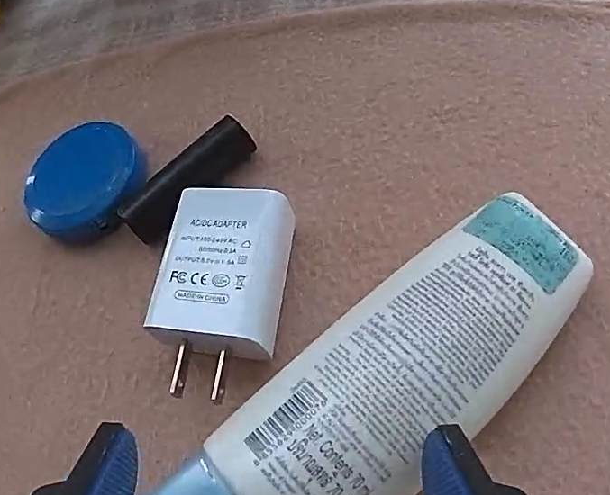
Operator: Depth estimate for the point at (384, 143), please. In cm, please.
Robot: Approximately 19.2 centimeters
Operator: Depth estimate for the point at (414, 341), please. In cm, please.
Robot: Approximately 12.8 centimeters
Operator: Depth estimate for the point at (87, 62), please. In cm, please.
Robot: Approximately 24.4 centimeters
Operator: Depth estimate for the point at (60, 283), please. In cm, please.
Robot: Approximately 19.2 centimeters
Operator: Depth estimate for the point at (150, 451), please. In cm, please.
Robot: Approximately 15.8 centimeters
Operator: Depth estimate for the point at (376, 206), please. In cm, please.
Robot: Approximately 18.1 centimeters
